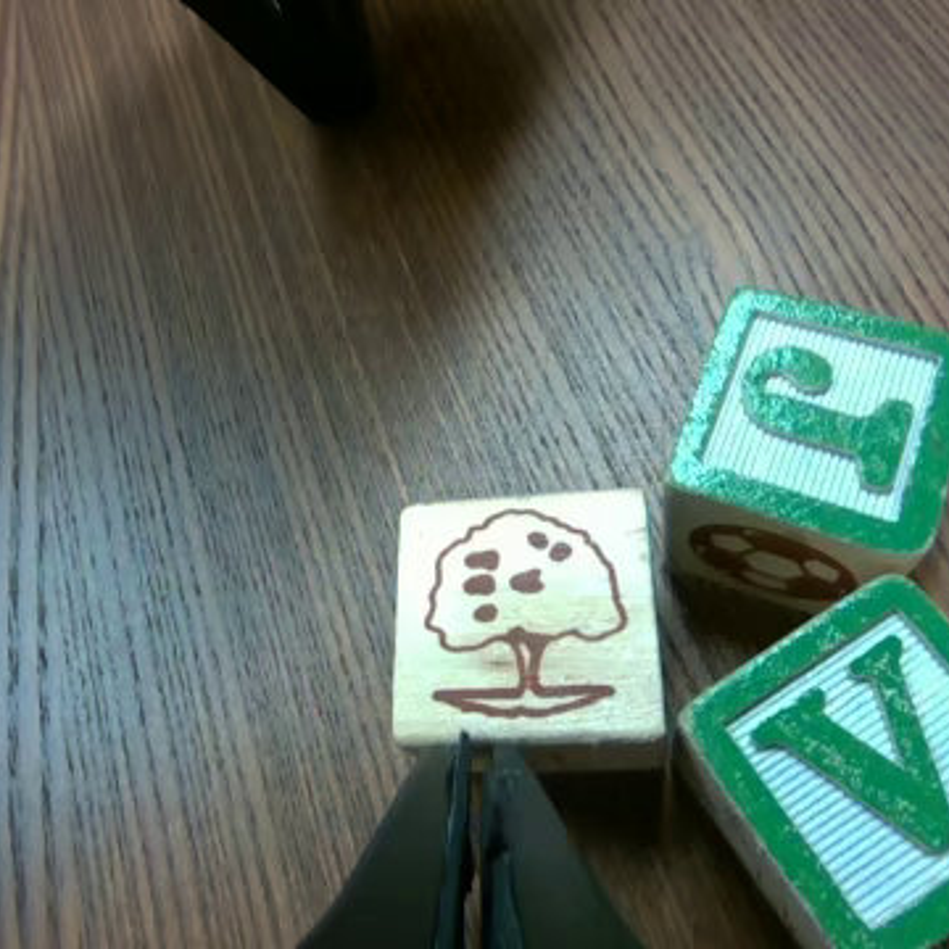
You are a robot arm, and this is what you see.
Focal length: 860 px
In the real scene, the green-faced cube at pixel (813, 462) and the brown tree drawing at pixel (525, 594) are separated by 3.7 centimeters, point to point.
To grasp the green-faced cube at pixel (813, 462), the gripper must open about 2.9 centimeters.
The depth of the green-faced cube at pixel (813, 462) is 9.9 centimeters.
